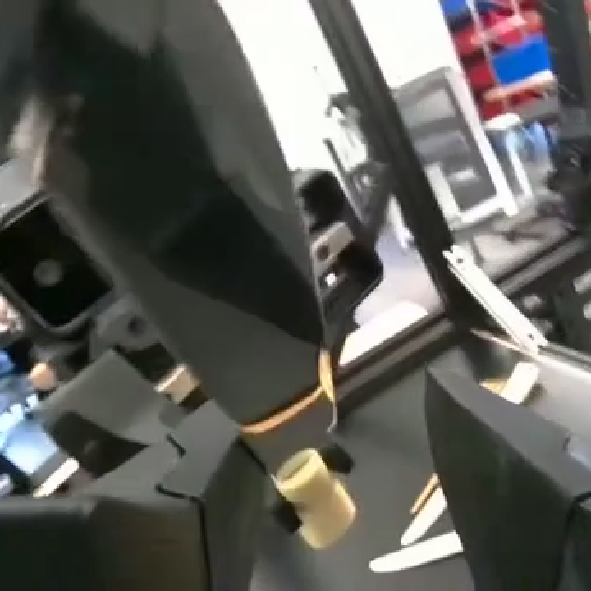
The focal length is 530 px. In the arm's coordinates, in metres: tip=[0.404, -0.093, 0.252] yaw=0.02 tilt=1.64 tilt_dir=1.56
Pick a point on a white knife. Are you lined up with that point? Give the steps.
White knife: pixel (444, 547)
Where the gripper would land if lowered straight down: below the image
Error right in the image ≈ -0.017 m
Error up in the image ≈ 0.224 m
Image right, in the arm's axes = (cos(yaw), sin(yaw)) = (cos(0.02), sin(0.02)) = (1.000, 0.020)
Image up, in the arm's axes = (-sin(yaw), cos(yaw)) = (-0.020, 1.000)
Move = error right × image right + error up × image up = -0.017 × (1.000, 0.020) + 0.224 × (-0.020, 1.000) = (-0.021, 0.224) m
Goal = tip + move = (0.404, -0.093) + (-0.021, 0.224) = (0.383, 0.131) m
Length of the move = √((-0.021)² + 0.224²) = 0.225 m
Lined up (within 0.02 m)? 0.225 ≥ 0.02, so no
